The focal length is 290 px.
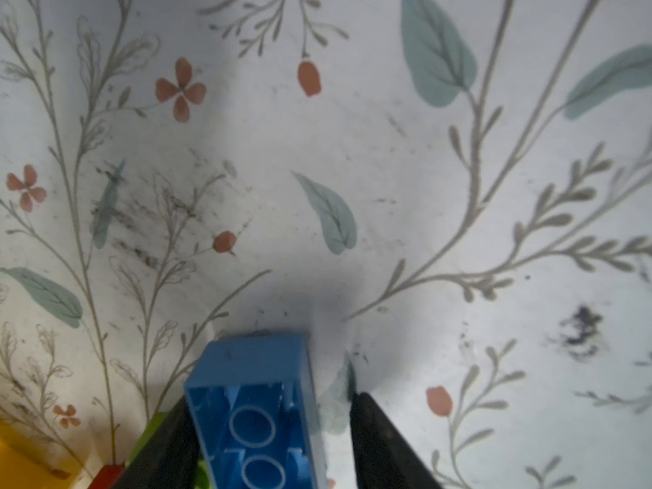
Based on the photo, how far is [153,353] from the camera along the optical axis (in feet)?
0.326

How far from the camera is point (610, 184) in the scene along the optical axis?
88 mm

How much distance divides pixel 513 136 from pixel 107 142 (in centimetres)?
11.5

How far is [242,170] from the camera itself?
3.31 inches

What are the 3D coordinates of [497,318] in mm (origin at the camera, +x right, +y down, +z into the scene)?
(50, 21, 97)

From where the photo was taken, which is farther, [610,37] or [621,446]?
[621,446]

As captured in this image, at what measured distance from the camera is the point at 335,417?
0.106 m

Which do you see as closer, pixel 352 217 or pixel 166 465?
pixel 166 465

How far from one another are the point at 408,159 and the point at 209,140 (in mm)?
57

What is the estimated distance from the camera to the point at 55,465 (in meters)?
0.113

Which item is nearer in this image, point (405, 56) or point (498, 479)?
point (405, 56)

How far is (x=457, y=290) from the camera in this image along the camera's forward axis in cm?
9.4

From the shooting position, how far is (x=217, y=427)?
82 millimetres

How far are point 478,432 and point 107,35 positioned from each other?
162 mm

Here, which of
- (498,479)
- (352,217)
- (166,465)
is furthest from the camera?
(498,479)

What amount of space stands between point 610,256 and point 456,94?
0.059 m

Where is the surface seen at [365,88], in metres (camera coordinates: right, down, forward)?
(0.010, -0.038, 0.080)

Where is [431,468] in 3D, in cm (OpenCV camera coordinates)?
(3.6, 7.4, 11.1)

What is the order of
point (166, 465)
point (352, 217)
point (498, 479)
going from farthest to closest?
point (498, 479), point (352, 217), point (166, 465)

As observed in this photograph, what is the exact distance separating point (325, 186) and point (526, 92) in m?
0.053

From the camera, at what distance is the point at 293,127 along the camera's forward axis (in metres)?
0.082

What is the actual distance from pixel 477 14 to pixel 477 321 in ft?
0.250

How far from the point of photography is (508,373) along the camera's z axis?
10.1 cm
